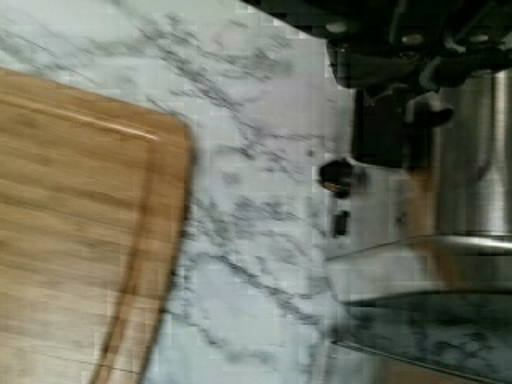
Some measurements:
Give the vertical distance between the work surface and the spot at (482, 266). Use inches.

6.7

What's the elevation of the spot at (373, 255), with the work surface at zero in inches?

4.4

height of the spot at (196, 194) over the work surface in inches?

0.0

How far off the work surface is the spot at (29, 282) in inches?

0.7

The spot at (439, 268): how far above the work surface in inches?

6.2

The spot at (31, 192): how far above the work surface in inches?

0.7

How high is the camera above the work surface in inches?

13.9

